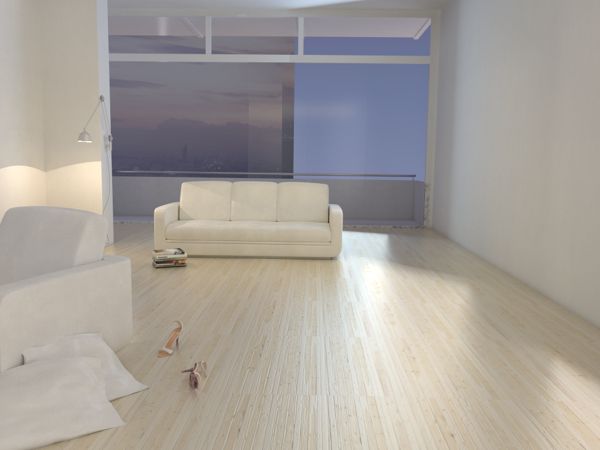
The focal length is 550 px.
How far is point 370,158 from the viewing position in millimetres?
9247

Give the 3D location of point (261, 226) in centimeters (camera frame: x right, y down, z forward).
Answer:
(-44, 2, 627)

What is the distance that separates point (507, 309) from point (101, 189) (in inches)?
195

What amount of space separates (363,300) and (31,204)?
431cm

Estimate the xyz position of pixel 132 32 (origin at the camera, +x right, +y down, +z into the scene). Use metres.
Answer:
(-3.19, -3.66, 10.41)

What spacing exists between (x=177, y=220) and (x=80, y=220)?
376 cm

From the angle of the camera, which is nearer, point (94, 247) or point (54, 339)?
point (54, 339)

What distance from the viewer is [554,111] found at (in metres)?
4.57

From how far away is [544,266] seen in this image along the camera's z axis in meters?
4.72

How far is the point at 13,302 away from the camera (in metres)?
2.32

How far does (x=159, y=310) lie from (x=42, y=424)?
1.94 m

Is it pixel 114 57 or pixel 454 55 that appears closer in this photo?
pixel 454 55

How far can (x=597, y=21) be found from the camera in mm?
3892

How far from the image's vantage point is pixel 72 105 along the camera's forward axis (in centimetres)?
670

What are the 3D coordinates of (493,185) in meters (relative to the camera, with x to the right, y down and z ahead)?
(2.16, -0.44, 6.10)

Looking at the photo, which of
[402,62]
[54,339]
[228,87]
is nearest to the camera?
[54,339]

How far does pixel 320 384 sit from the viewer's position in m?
2.79

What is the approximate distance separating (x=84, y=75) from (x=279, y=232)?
3078 mm

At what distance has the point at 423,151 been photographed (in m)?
9.21

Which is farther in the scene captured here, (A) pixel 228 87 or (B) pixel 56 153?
(A) pixel 228 87

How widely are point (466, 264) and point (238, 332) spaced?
3.40 meters

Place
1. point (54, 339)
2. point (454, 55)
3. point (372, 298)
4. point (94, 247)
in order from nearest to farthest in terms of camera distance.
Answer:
point (54, 339), point (94, 247), point (372, 298), point (454, 55)

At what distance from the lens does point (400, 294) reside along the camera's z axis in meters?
4.68
